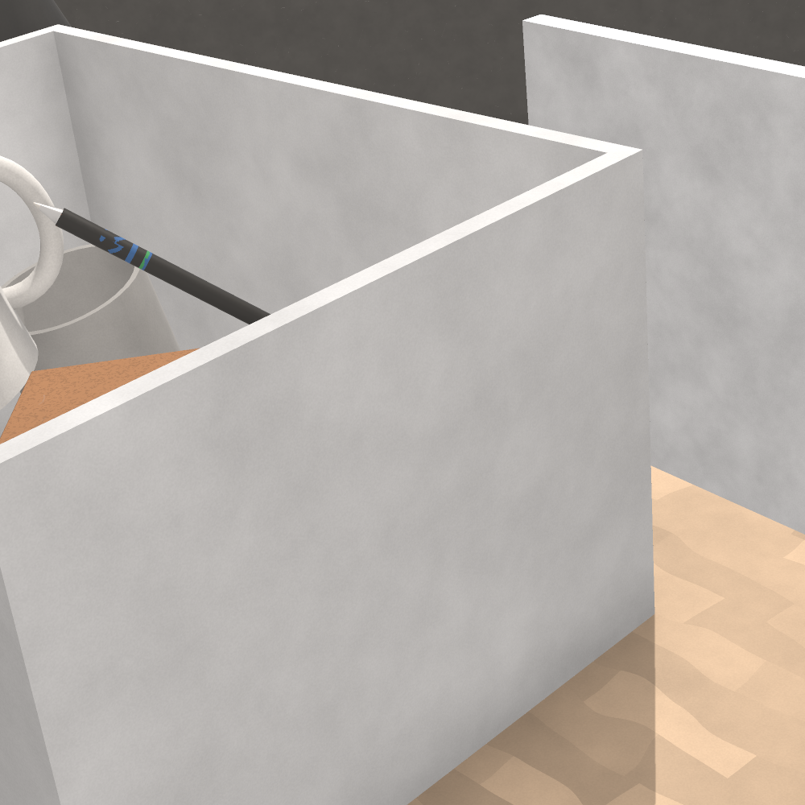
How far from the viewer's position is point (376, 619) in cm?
58.9

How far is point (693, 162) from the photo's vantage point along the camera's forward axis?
3.802ft

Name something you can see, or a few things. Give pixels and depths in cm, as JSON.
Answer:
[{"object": "pen", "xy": [152, 264], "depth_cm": 67.5}]

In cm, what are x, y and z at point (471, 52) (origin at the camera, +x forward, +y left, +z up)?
(394.7, -16.8, 85.4)

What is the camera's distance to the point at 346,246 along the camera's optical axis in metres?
0.767

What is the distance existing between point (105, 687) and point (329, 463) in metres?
0.106

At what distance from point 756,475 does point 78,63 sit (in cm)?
61.8

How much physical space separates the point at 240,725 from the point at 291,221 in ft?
1.015

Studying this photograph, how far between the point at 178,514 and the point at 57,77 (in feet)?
1.480

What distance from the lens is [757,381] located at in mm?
1191

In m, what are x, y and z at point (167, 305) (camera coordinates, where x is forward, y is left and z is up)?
(0.905, 0.132, 0.054)

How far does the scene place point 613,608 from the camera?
2.305 feet

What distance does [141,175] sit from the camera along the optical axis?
34.27 inches

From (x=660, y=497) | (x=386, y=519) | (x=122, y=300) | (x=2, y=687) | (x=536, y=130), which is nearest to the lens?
(x=2, y=687)

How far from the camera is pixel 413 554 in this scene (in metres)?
0.594

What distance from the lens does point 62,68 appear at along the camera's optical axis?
2.900 ft

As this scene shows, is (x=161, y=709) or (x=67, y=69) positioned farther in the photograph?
(x=67, y=69)

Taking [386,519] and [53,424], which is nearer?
[53,424]
